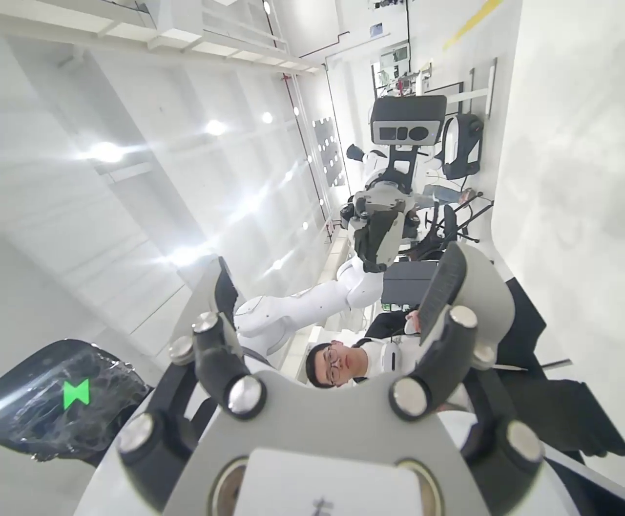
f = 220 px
Nearer to camera: point x=401, y=186, or point x=467, y=37?
point x=401, y=186
What's the depth to point x=85, y=161 in feet? A rough figure will do. Leave out the unit.
10
Which is closer to the camera if you compare point x=459, y=15 and point x=228, y=249?
point x=459, y=15
Which is further off, point x=486, y=233 or point x=414, y=70?
point x=414, y=70
How much distance lies between point x=459, y=15 and point x=85, y=161, point to point in feet? A rough figure will do. Leave out the unit.
17
Between point x=467, y=37 and point x=486, y=233, how far is it in feet? A rough figure will do. Leave out the unit.
8
